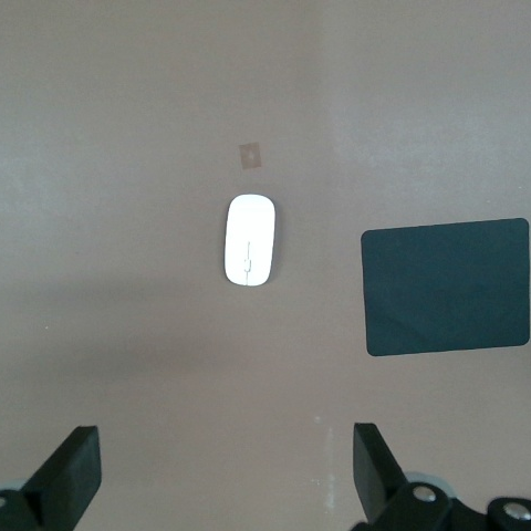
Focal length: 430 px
How much more must the gripper move forward for its fingers to be level with the white mouse? -> 36.9 cm
left/right distance from the fingertips to the white mouse -> 0.3 cm to the right
